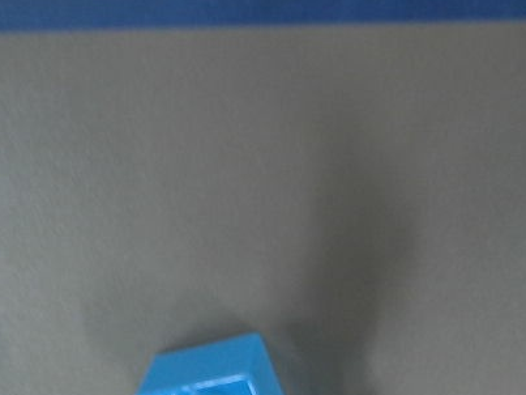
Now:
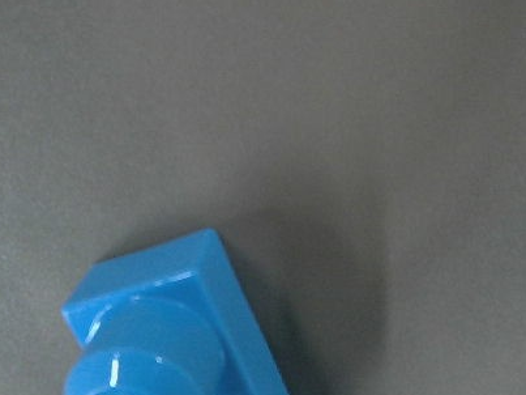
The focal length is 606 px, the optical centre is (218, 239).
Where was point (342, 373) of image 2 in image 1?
out of view
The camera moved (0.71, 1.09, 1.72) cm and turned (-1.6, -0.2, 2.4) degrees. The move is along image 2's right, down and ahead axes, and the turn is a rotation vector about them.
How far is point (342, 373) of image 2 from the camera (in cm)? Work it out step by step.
In image 1: out of view, so can't triangulate
Estimated depth ≈ 16.1 cm
